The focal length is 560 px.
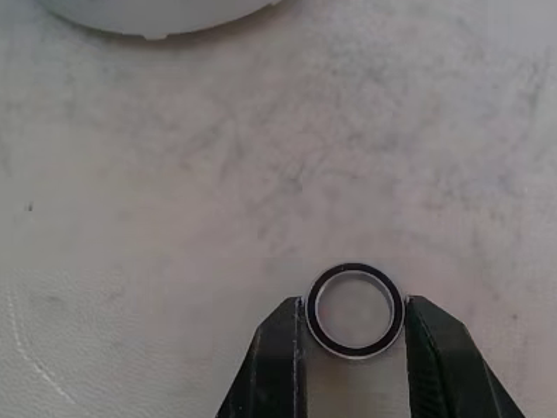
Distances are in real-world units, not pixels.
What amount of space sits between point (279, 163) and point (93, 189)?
1.73 inches

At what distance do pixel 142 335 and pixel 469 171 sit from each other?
0.272ft

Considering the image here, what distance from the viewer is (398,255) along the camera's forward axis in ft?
0.40

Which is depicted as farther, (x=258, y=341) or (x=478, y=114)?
(x=478, y=114)

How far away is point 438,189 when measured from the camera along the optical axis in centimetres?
12.9

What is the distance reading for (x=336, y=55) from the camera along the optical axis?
0.15 metres

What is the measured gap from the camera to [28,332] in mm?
114

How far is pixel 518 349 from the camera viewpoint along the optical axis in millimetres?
110

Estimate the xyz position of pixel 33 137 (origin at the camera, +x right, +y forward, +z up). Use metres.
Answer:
(-0.061, 0.141, 0.018)

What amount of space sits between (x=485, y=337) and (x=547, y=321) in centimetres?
1.4

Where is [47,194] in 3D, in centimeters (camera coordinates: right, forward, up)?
(-5.4, 13.1, 0.3)

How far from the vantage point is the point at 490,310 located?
115 mm

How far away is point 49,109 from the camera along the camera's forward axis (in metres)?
0.15

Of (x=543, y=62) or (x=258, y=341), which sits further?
(x=543, y=62)

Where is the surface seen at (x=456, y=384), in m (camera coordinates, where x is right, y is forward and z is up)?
(0.024, 0.073, -0.024)

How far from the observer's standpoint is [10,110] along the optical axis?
0.14 metres

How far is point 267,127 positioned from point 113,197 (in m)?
0.04

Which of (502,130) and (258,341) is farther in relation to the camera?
(502,130)

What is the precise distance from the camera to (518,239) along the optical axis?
122mm

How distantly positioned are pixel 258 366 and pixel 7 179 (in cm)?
8.8

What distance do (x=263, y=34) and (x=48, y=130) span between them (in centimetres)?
6.2
